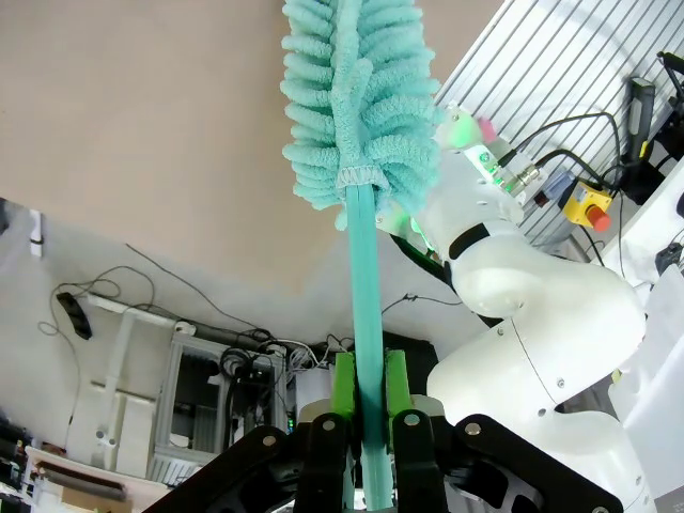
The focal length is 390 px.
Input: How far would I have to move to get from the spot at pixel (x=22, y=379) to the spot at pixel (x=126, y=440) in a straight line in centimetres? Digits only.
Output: 98.8
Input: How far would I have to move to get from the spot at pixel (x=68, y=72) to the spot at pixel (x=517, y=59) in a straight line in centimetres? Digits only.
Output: 58.3
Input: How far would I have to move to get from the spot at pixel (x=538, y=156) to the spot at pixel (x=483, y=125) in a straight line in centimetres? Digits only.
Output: 12.8
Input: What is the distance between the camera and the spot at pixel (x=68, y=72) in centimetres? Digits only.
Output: 29.3
